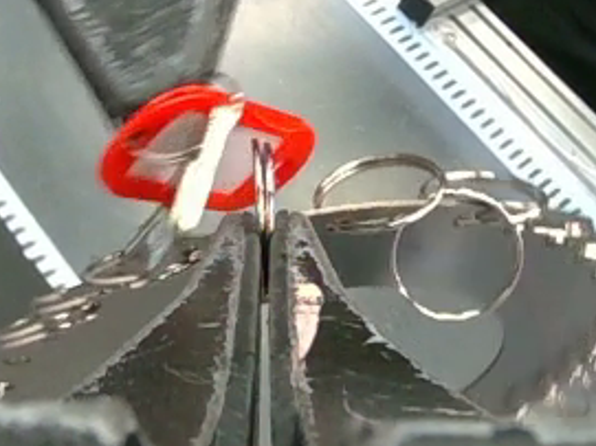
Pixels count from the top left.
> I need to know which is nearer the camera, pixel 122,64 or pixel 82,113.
pixel 122,64
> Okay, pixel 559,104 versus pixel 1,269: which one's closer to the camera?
pixel 1,269
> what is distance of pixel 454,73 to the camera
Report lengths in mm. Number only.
778
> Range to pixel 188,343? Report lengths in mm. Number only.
94
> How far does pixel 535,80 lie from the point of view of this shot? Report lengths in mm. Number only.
809
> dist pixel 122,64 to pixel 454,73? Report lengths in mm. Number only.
670
